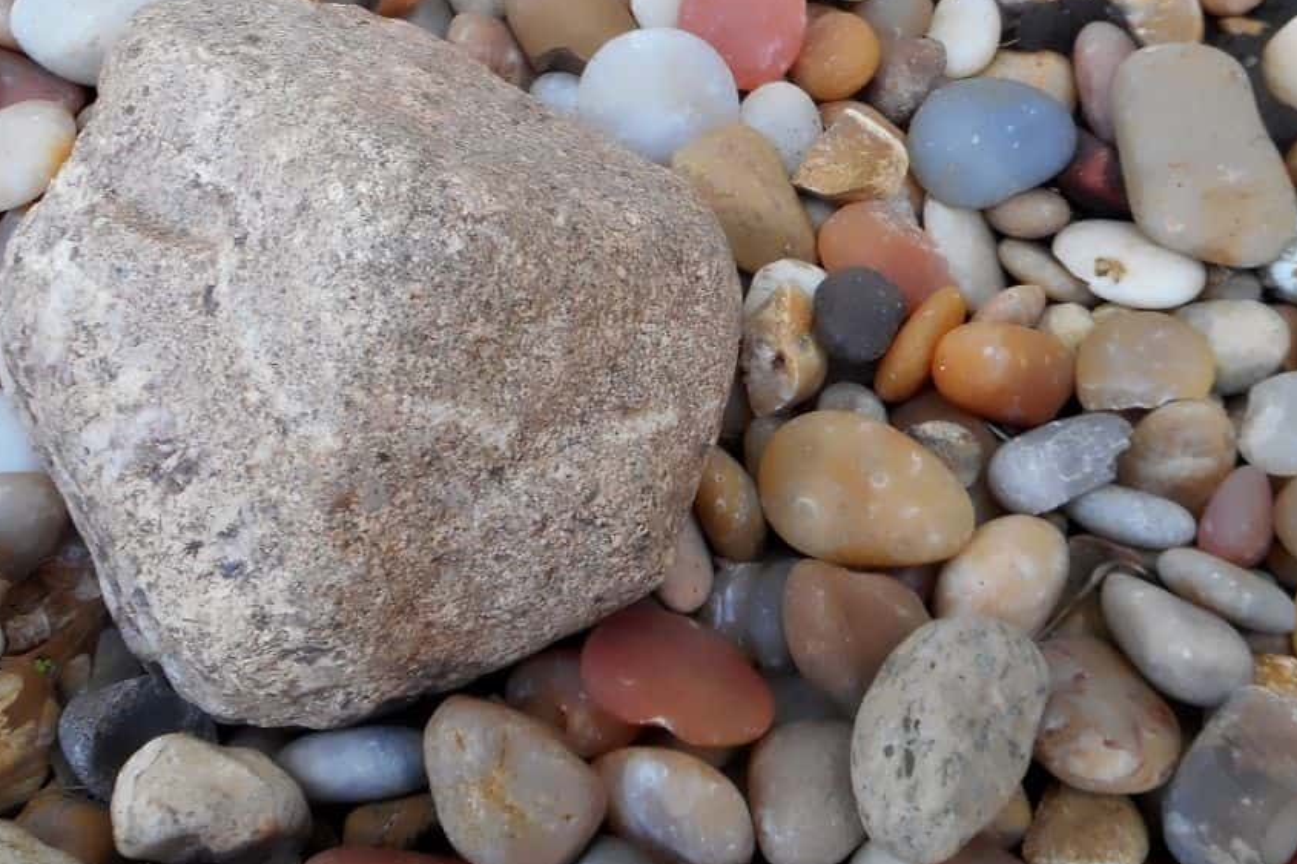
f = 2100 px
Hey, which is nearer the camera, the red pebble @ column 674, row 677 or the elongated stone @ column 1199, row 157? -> The red pebble is closer to the camera.
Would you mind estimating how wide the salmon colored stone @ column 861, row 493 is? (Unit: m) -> 0.033 meters or so.
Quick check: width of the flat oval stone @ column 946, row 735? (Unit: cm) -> I'd say 3.6 centimeters.
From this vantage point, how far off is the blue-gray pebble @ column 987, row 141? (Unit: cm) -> 54.5 centimeters from the camera.
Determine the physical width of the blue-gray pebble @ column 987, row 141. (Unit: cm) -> 3.3 centimeters, roughly.
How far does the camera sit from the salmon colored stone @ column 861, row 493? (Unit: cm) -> Estimated at 48.5 centimeters.
